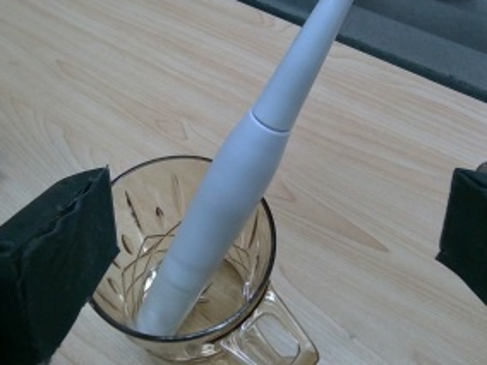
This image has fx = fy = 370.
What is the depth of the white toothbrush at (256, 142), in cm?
13.2
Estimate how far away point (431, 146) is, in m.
0.307
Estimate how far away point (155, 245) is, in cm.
21.4
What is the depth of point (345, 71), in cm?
35.4
